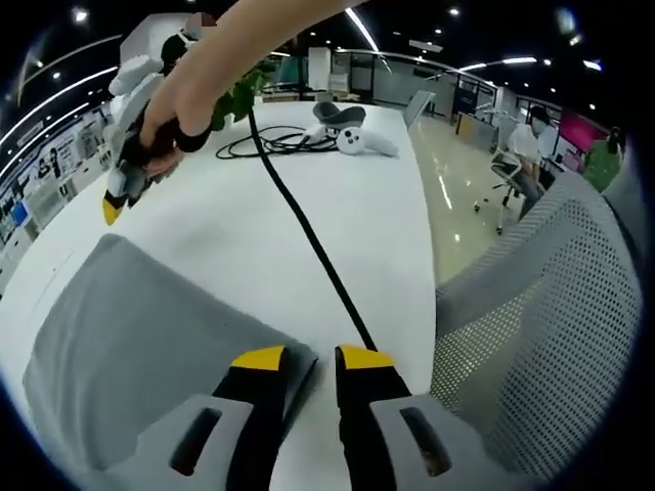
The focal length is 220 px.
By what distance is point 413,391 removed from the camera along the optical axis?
0.12m

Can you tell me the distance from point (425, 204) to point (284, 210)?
20.9 cm

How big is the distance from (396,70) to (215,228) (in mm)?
6678

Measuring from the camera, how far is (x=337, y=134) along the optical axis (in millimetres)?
505

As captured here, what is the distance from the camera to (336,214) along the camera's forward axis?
0.890 ft

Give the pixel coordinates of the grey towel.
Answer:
(143, 348)

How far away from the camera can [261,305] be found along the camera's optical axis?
0.17m

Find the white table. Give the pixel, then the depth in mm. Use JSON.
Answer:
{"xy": [358, 215], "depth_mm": 271}

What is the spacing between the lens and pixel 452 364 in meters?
0.13

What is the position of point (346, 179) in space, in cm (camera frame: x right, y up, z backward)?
(4.1, 11.5, -34.4)

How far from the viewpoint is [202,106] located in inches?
4.94

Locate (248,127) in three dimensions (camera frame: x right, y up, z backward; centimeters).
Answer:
(-26.6, 44.2, -66.6)

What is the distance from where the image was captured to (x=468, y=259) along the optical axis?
136.2 centimetres

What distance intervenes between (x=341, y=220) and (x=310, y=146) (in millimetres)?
271

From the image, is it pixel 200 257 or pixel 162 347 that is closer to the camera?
pixel 162 347

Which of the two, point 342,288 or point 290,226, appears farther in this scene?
point 290,226

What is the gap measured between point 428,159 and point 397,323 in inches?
130.44

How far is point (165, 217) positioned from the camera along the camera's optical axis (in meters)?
0.27

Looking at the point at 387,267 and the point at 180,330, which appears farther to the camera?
the point at 387,267
